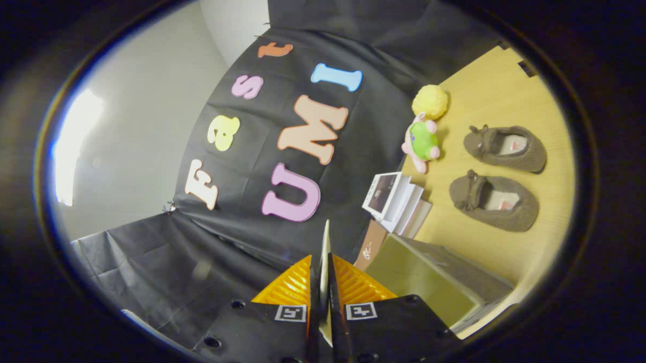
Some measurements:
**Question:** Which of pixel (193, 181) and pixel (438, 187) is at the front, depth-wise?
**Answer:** pixel (438, 187)

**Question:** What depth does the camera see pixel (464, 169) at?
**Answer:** approximately 14.4 in

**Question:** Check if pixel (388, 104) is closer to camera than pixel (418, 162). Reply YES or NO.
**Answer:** NO

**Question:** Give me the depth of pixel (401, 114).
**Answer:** approximately 34.6 in

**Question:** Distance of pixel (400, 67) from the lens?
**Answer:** approximately 32.7 in

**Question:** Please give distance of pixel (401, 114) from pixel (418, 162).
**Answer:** approximately 18.9 in

